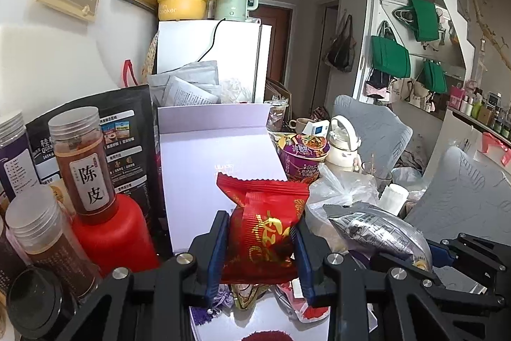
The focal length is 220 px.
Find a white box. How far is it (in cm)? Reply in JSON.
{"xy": [204, 140], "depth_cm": 40.6}
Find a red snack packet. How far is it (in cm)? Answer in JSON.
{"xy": [269, 206], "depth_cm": 10.5}
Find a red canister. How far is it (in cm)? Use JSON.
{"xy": [121, 242], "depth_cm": 19.3}
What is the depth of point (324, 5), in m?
2.361
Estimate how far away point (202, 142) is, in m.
0.403
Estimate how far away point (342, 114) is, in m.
0.891
